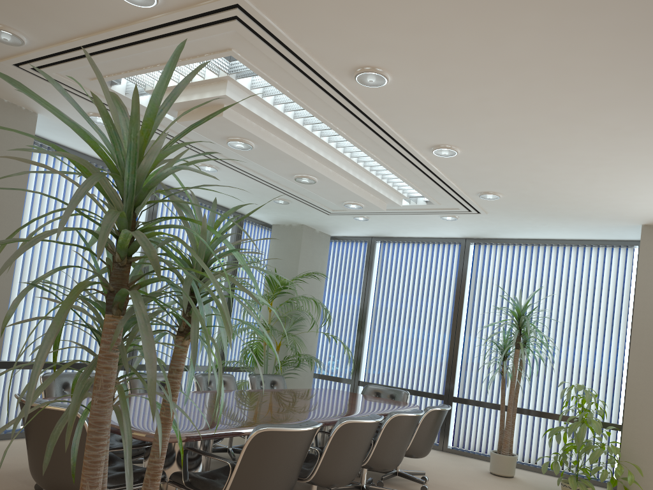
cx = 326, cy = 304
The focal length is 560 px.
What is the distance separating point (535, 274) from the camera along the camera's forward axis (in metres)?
7.65

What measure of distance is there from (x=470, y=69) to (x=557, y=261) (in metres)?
4.90

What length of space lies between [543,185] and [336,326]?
179 inches

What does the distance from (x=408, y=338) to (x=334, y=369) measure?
53.6 inches

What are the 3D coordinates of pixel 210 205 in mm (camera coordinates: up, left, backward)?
(1361, 1599, -7728)

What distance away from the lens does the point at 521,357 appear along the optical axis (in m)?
6.97

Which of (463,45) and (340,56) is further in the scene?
(340,56)

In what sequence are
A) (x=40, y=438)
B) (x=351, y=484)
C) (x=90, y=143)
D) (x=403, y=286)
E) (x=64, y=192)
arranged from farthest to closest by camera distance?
(x=403, y=286)
(x=64, y=192)
(x=351, y=484)
(x=40, y=438)
(x=90, y=143)

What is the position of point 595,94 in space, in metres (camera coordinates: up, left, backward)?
(1.25, -1.61, -3.36)

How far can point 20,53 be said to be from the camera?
3.77 meters

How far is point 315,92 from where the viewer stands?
12.4ft

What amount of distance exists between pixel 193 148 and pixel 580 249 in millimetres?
5066

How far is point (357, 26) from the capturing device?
2939mm

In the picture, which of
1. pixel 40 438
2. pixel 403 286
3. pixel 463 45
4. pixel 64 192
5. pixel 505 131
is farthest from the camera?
pixel 403 286

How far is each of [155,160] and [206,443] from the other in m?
3.15

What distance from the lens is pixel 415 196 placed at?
6.24 m

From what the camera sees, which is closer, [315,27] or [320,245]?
[315,27]

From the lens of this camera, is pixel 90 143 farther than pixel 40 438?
No

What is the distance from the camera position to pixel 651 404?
5.92m

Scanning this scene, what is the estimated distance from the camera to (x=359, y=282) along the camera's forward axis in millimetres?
9055

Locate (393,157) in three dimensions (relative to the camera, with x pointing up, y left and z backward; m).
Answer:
(1.29, -0.59, -4.94)

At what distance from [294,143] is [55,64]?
180cm

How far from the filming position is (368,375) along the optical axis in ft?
28.9
